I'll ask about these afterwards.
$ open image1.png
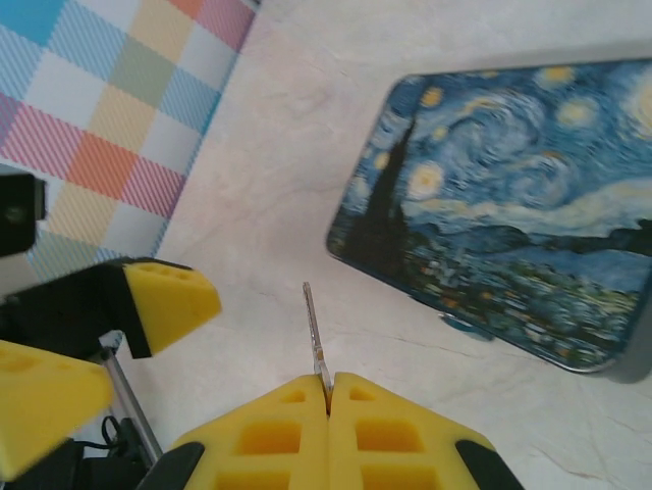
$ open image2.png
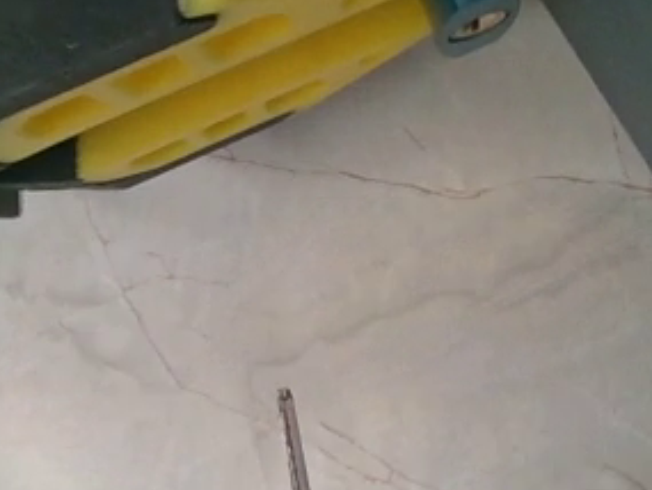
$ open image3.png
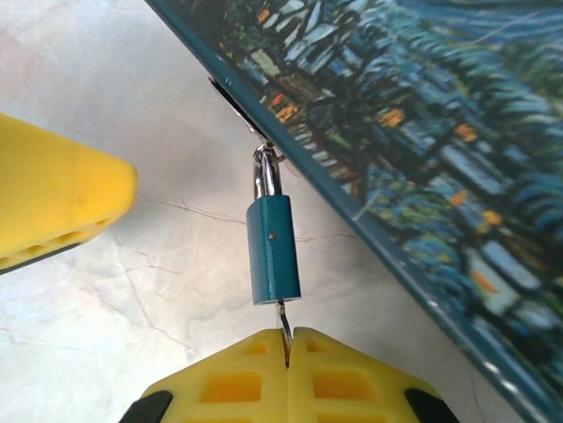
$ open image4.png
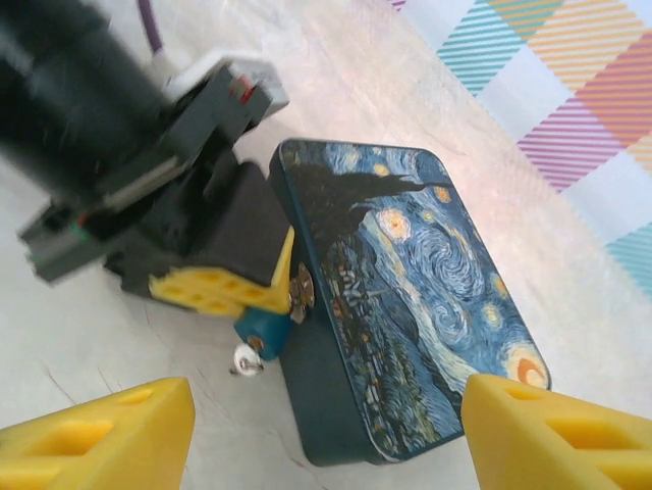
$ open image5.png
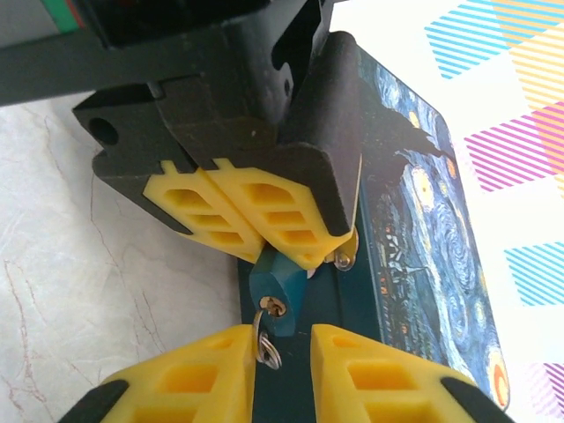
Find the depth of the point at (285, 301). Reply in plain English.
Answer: Approximately 0.101 m.
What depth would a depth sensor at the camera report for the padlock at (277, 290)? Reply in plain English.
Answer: 0.099 m.
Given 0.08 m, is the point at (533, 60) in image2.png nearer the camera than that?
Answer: nope
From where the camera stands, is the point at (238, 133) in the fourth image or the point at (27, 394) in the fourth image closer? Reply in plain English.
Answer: Going with the point at (238, 133) in the fourth image.
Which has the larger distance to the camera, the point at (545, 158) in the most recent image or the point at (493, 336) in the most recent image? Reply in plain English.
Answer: The point at (545, 158) in the most recent image sits farther back.
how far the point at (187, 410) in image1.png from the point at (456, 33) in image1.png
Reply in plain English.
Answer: I'd say 0.485 m.
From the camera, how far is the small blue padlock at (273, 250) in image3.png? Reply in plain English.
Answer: Approximately 0.084 m.
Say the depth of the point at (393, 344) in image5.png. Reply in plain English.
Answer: 0.123 m, roughly.
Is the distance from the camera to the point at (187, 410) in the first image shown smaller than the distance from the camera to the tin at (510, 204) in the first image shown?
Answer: nope
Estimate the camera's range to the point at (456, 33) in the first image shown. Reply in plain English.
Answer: I'd say 0.346 m.
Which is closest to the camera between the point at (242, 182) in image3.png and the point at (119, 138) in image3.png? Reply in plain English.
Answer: The point at (242, 182) in image3.png is in front.
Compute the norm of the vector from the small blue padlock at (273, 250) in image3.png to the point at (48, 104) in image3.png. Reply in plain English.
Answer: The distance is about 0.235 m.
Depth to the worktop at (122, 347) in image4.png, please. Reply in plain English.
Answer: The depth is 0.209 m.
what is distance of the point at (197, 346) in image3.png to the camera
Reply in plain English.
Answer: Maybe 0.139 m.
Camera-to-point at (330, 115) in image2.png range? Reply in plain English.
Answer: The point at (330, 115) in image2.png sits about 0.188 m away.
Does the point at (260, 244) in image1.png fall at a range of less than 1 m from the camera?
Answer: yep
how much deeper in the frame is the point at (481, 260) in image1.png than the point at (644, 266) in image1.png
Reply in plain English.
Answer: My estimate is 0.045 m.
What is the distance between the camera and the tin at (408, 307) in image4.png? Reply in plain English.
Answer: The depth is 0.207 m.
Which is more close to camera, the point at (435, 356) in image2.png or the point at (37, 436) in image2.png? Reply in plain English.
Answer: The point at (435, 356) in image2.png is closest.
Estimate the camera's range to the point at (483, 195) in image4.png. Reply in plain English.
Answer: It's roughly 0.428 m from the lens.
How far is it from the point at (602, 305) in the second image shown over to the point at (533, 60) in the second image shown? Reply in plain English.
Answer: It's about 0.048 m.
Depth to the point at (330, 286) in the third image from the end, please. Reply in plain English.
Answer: 0.125 m from the camera.
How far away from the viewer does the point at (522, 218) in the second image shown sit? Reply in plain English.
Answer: Looks like 0.159 m.
